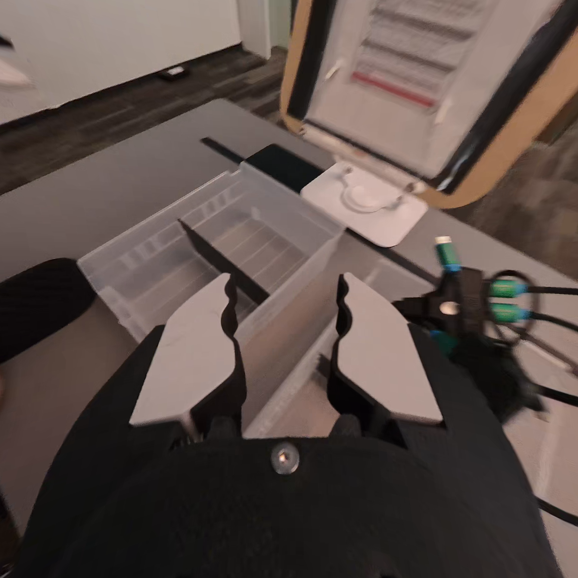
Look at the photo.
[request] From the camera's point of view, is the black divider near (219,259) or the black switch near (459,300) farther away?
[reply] The black divider.
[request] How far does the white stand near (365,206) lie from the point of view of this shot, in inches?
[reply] Roughly 19 inches.
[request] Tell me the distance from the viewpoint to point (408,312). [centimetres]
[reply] Roughly 28 centimetres.
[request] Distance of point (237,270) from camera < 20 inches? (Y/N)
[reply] Y.
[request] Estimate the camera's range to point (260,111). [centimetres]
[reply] Roughly 210 centimetres.
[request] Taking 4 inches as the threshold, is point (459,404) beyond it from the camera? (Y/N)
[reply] N.
